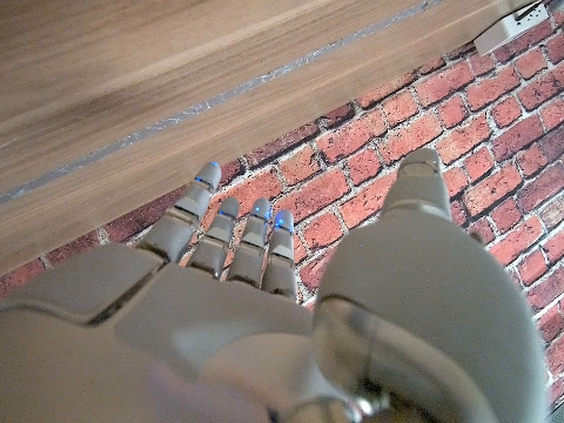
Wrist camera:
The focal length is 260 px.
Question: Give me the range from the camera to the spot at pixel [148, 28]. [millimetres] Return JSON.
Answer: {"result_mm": 152}

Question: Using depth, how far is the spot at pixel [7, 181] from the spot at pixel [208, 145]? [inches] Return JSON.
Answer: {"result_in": 8.7}

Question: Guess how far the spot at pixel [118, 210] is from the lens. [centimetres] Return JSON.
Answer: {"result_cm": 43.1}

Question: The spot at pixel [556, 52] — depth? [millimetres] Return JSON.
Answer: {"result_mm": 781}

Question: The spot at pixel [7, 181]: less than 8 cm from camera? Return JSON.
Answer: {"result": false}

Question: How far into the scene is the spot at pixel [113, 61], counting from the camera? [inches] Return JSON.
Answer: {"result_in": 6.3}

